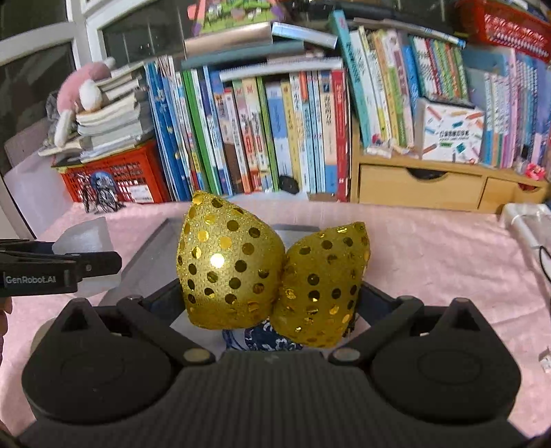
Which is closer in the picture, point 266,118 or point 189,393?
point 189,393

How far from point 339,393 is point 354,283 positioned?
0.078 m

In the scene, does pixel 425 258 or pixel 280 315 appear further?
pixel 425 258

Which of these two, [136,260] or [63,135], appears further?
[63,135]

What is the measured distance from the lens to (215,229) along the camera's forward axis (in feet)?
0.348

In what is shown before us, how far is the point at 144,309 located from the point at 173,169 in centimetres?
45.7

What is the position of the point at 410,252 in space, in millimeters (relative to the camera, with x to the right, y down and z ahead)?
(196, 47, 327)

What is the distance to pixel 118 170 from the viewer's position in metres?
0.487

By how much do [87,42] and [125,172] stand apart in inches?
21.54

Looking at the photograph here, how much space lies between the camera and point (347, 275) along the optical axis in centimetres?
11.5

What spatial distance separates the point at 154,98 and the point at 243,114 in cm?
17.0

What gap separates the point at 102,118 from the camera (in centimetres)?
40.4

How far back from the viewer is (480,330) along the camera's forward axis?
5.6 cm

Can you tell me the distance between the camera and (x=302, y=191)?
19.70 inches

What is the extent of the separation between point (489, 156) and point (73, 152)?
93.4 cm

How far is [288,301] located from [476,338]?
0.084 meters

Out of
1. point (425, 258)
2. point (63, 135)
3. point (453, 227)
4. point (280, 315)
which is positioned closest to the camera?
point (280, 315)

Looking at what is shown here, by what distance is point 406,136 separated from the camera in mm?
405

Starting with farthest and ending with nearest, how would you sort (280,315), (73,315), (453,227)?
(453,227)
(280,315)
(73,315)

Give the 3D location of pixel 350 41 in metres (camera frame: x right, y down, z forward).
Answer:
(0.122, -0.279, 0.319)

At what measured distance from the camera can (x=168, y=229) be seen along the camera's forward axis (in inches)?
16.11

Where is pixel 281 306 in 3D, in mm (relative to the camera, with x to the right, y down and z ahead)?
(4, 41, 118)

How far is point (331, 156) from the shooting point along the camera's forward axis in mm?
443
